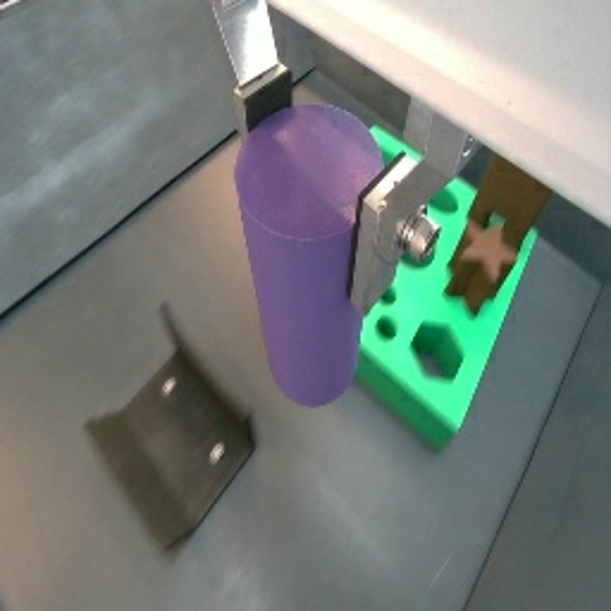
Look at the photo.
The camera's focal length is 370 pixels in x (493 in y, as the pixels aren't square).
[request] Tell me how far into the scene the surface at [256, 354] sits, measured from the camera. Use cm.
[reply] It's about 41.7 centimetres away.
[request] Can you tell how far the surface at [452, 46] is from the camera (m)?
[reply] The surface at [452, 46] sits about 0.067 metres away.
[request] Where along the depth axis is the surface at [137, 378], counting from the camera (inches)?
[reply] I'd estimate 15.8 inches.
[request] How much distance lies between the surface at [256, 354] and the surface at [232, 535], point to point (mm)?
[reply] I get 141 millimetres.
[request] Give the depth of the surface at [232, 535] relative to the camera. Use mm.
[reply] Depth: 340 millimetres.
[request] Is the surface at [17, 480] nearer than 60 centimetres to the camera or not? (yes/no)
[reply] yes
